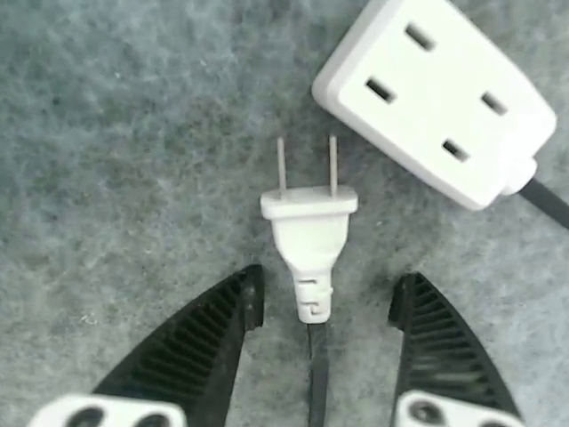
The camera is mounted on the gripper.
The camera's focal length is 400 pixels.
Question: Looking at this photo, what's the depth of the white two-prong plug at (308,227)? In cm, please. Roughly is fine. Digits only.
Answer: 10

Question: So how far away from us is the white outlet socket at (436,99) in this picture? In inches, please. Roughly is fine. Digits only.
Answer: 3

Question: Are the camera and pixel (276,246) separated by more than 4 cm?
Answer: Yes.

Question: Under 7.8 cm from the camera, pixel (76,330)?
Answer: No.

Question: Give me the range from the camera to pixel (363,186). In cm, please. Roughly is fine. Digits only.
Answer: 11

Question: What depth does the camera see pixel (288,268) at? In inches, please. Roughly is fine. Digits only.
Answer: 5

